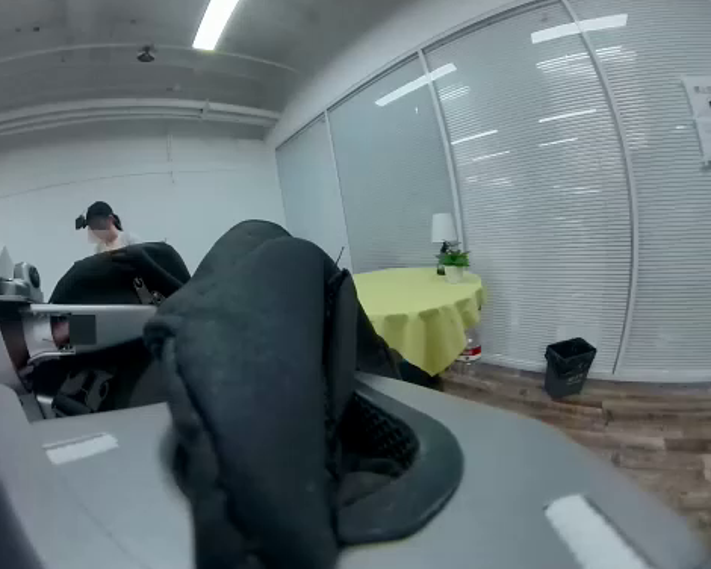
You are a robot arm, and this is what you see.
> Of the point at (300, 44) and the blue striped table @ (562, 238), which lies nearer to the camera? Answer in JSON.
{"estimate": null}
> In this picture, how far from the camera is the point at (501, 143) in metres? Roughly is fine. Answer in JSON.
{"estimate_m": 1.2}
